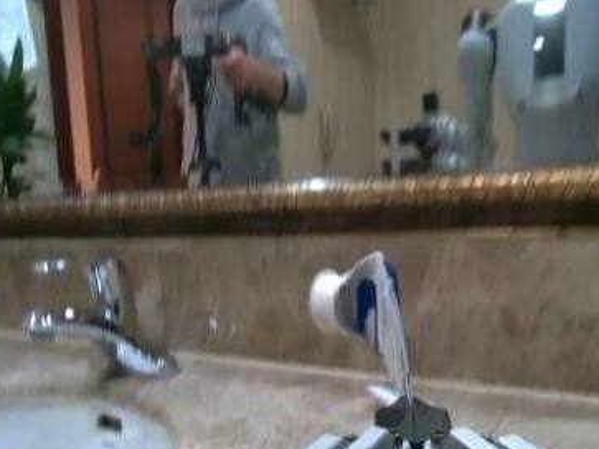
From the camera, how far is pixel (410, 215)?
approximately 59 centimeters
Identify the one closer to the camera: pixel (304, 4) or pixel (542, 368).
pixel (542, 368)
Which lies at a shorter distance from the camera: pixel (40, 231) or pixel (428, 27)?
pixel (40, 231)
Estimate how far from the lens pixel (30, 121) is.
approximately 135 centimeters
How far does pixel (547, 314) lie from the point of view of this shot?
approximately 52 centimeters
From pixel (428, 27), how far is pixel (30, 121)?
approximately 197 centimeters
